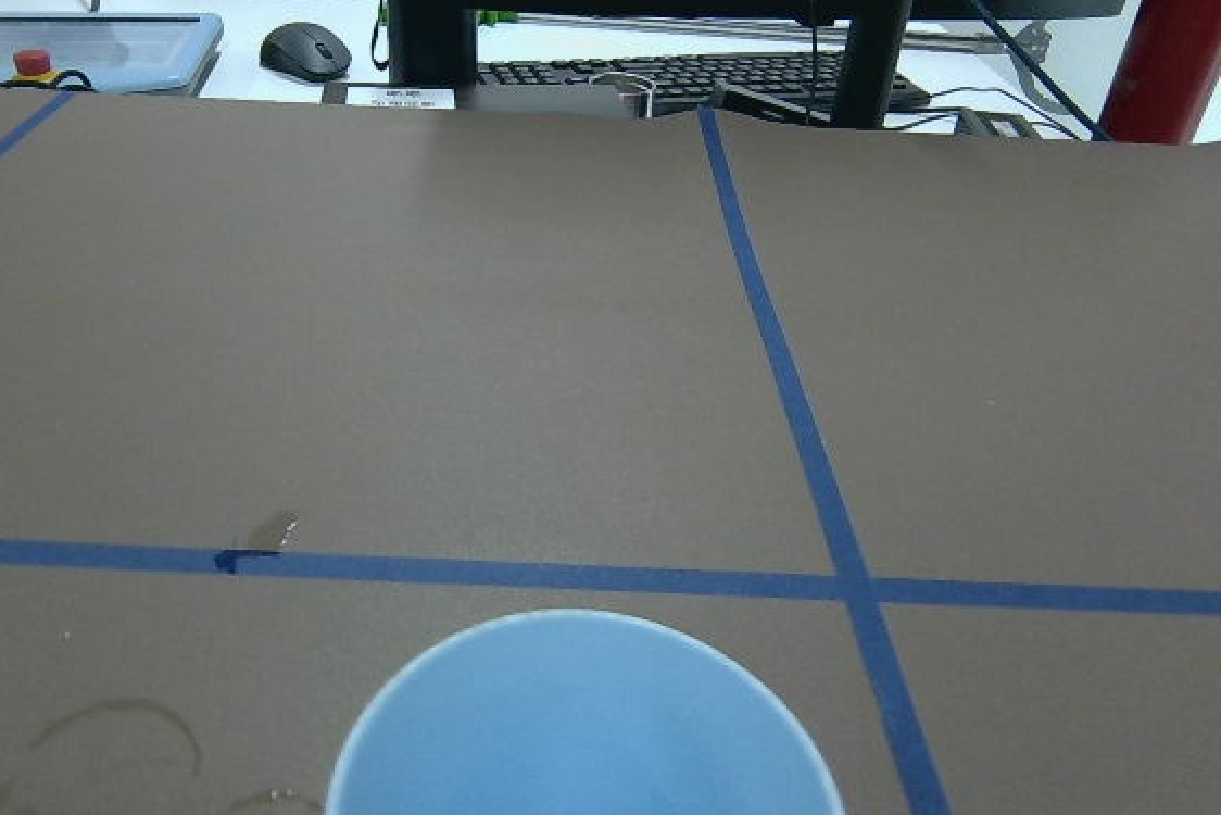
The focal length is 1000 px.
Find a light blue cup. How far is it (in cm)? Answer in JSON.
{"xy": [557, 750], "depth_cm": 18.9}
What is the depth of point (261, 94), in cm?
92.7
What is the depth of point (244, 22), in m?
1.105
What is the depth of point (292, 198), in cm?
51.2
